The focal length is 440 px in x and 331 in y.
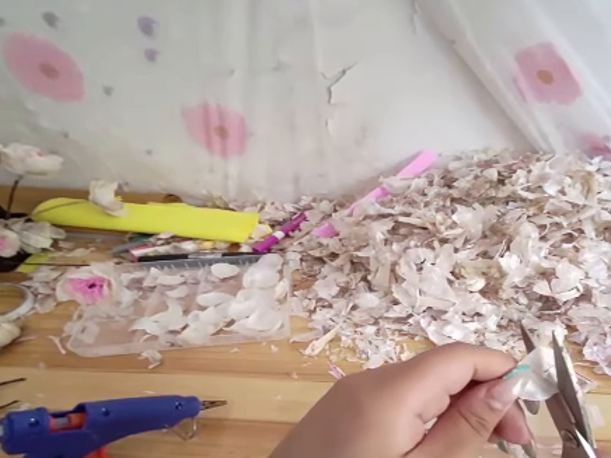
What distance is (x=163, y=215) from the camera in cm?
57.9

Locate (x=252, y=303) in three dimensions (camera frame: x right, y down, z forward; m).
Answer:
(-0.049, 0.094, 0.424)

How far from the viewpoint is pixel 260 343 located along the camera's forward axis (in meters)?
0.39

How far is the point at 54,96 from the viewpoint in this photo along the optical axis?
622mm

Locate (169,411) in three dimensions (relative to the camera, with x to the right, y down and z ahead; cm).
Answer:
(-9.1, 16.0, 28.8)

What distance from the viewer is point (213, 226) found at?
56.6 cm

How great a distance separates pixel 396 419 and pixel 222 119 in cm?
52.6

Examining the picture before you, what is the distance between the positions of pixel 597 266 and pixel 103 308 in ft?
1.58

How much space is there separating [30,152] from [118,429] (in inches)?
16.07

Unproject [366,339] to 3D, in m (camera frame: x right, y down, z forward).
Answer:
(0.051, 0.129, 0.373)

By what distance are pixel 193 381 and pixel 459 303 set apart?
24.0 cm

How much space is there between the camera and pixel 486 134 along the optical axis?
0.51 metres

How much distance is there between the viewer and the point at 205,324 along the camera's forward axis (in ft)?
1.37

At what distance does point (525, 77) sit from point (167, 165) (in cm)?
43.5

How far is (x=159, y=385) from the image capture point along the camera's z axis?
36.1 centimetres

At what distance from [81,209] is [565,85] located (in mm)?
549

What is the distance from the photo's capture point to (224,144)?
601 millimetres

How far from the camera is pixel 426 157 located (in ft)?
1.77
